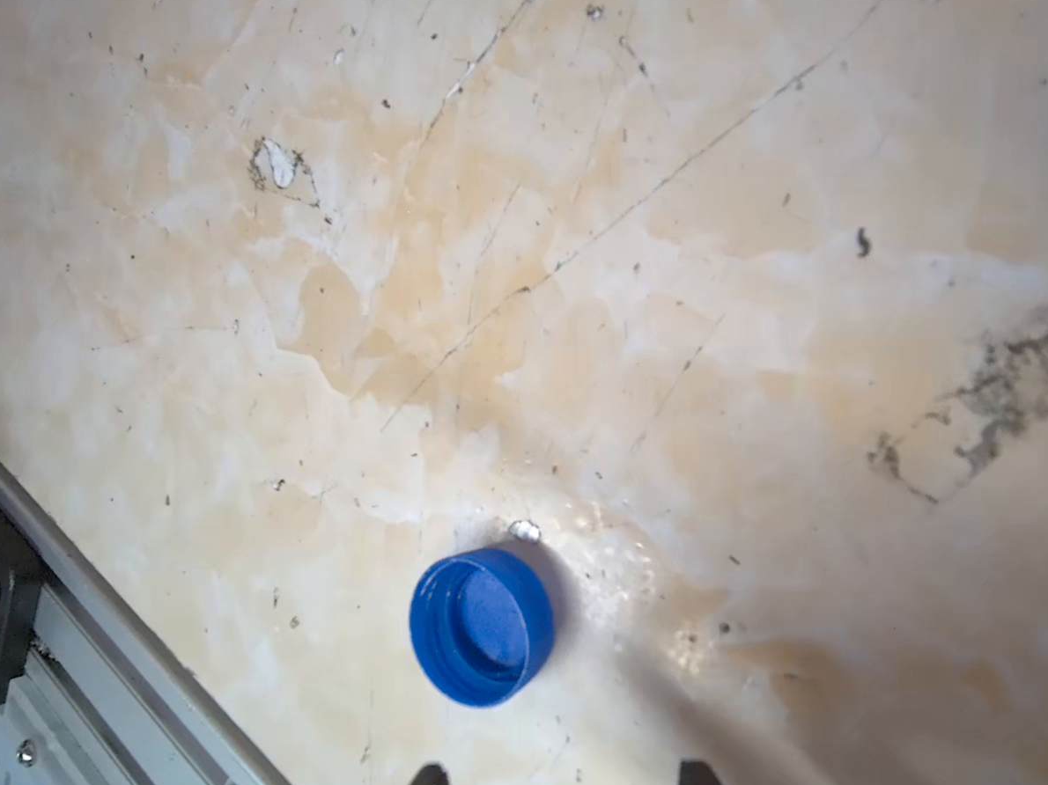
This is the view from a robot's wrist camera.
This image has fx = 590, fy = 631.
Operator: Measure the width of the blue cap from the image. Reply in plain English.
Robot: 0.035m
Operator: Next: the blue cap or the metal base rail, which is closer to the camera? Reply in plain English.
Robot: The blue cap is closer to the camera.
